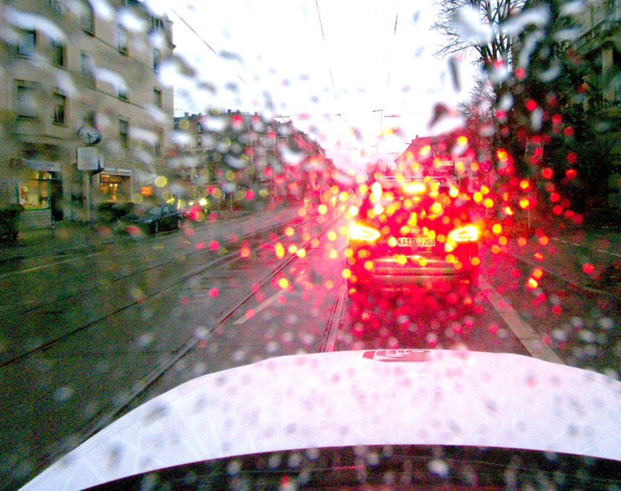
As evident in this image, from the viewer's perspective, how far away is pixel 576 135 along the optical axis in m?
18.3

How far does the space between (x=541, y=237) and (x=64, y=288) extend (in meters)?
12.2

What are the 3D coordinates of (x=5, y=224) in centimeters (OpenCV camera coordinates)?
(-1146, -97, 1880)

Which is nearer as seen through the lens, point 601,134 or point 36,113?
point 601,134

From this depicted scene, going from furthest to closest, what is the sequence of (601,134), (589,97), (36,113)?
(36,113) > (589,97) > (601,134)

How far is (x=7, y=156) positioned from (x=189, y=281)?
19.7m

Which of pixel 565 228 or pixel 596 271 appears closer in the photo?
pixel 596 271

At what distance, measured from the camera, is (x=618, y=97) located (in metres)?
20.4

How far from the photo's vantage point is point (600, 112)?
1887 centimetres

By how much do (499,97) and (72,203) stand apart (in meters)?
25.7

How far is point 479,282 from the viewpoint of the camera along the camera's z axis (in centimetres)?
498

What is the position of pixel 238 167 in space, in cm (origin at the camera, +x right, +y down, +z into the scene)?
(-910, -1060, 5825)

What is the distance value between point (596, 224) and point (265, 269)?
42.7 feet

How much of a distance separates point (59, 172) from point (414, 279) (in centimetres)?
2652

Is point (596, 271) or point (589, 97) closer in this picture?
point (596, 271)

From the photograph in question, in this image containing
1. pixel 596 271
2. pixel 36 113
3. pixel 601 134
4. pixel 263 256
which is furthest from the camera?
pixel 36 113

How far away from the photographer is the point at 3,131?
2290 cm

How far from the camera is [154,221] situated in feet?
75.6

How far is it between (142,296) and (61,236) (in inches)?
610

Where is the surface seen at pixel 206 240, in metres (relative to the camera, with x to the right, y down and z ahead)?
(-3.65, -0.25, 16.68)

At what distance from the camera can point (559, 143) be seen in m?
17.6

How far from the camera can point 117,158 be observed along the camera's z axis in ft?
105

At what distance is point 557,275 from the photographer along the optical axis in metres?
7.27
